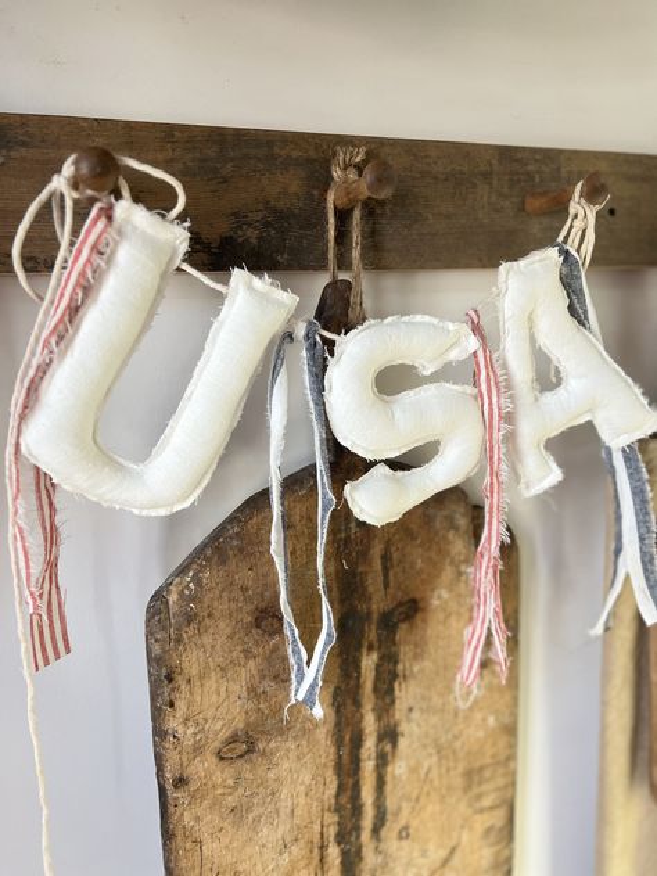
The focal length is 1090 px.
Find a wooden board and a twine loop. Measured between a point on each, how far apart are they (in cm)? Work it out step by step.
Wooden board: at (370, 699), depth ~ 69.9 cm
Twine loop: at (341, 175), depth ~ 61.7 cm
Difference in the image plane ~ 31.6 cm
Depth difference = 69.9 - 61.7 = 8.2 cm
Straight-line distance = sqrt(difference in the image plane**2 + depth difference**2) = sqrt(31.6**2 + 8.2**2) = 32.6 cm
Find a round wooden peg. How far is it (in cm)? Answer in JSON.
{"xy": [564, 196], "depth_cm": 66.4}
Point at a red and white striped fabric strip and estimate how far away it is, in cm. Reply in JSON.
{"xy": [32, 477], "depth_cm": 60.9}
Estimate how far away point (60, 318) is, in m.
0.531
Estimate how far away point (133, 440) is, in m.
0.639
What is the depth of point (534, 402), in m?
0.636
